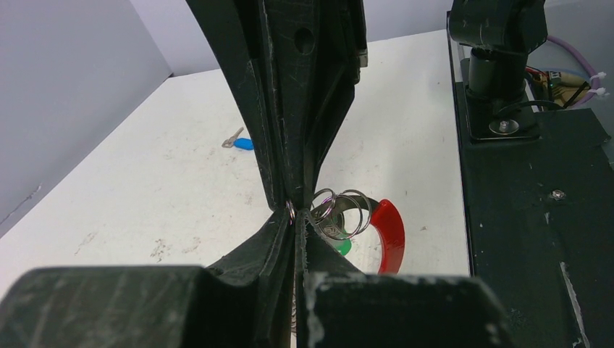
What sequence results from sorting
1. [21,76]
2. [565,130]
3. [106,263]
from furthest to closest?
[21,76] > [106,263] > [565,130]

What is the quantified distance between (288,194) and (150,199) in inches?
15.87

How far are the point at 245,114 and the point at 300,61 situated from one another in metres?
0.04

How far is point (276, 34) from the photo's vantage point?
0.12 m

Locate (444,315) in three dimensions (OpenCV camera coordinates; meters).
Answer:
(0.013, 0.013, 0.030)

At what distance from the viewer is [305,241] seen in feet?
0.33

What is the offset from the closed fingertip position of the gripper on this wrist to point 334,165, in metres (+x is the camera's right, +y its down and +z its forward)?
(0.044, -0.033, 0.262)

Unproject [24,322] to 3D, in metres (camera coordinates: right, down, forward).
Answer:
(-0.027, 0.014, 0.030)

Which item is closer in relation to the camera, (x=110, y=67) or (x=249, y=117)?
(x=249, y=117)

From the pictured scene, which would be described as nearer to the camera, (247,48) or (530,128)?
(247,48)

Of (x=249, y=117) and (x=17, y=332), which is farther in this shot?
(x=249, y=117)

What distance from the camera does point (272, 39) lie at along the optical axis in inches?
4.81

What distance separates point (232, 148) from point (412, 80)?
0.31 metres

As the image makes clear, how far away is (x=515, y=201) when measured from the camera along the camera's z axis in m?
0.30

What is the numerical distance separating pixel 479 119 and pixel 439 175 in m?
0.10

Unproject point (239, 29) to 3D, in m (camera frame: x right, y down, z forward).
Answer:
(-0.026, -0.059, 0.123)

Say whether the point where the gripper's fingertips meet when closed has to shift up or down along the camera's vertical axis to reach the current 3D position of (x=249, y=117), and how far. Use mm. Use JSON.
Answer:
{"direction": "up", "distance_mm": 44}

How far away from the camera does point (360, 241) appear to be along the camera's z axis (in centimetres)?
32.0

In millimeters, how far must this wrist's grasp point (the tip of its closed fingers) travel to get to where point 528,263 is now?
225

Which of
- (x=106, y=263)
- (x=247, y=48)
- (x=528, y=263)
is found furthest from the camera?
(x=106, y=263)

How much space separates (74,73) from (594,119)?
890mm

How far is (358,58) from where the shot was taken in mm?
164

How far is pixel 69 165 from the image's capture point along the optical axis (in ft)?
2.17

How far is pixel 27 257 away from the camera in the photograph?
0.46 meters

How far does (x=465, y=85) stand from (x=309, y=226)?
0.41 meters

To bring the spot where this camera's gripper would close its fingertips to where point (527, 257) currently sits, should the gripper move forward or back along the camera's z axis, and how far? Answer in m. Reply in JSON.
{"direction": "forward", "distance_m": 0.111}

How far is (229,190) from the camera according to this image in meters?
0.44
